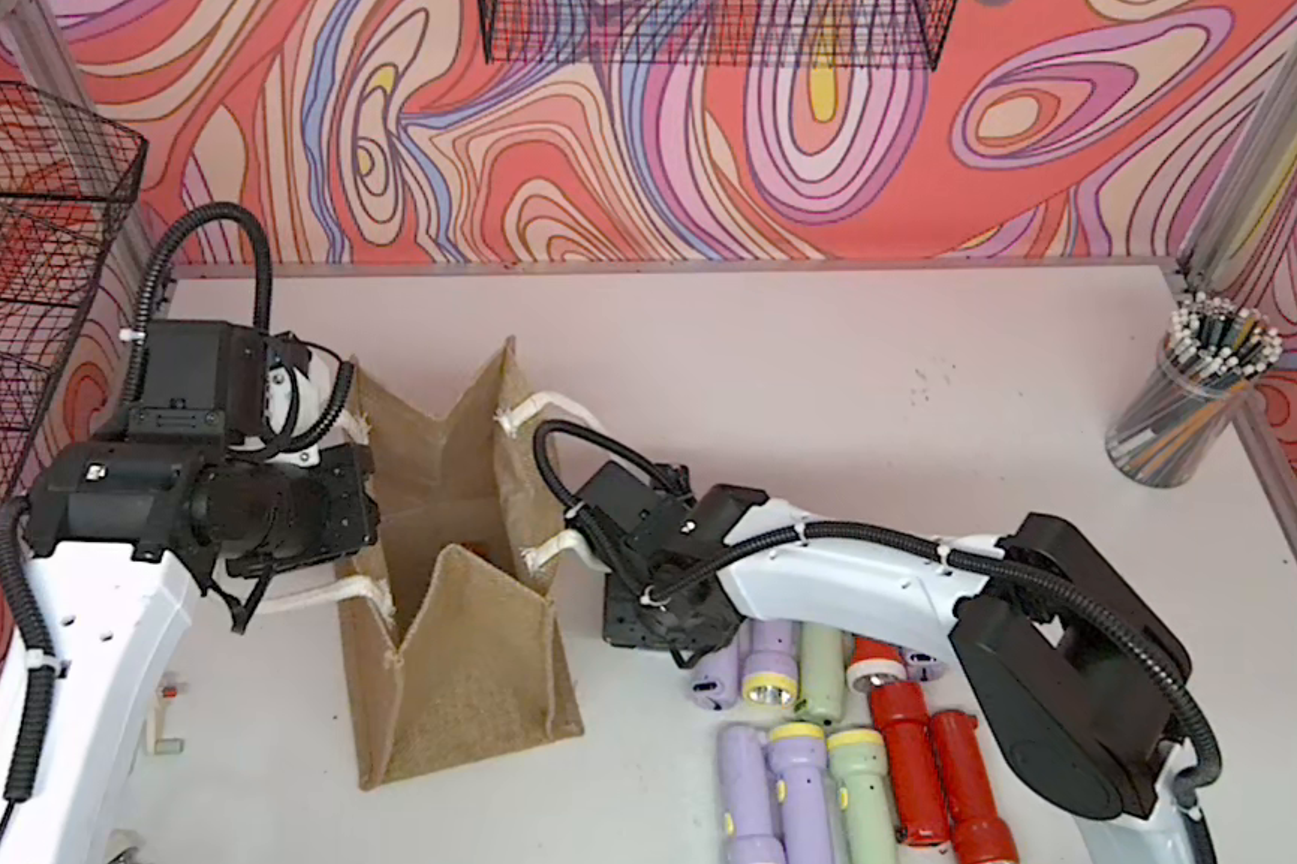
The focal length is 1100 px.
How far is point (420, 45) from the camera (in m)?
1.05
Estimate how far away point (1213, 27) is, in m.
1.05
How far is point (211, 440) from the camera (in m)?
0.56
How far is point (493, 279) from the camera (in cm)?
126.4
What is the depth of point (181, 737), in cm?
89.5
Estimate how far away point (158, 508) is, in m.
0.50
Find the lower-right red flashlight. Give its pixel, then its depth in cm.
(984, 840), 81.7 cm
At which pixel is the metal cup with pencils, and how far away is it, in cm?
(1212, 352), 92.0 cm
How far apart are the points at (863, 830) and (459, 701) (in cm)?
32.1
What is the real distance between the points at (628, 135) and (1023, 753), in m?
0.76
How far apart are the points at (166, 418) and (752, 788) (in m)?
0.52
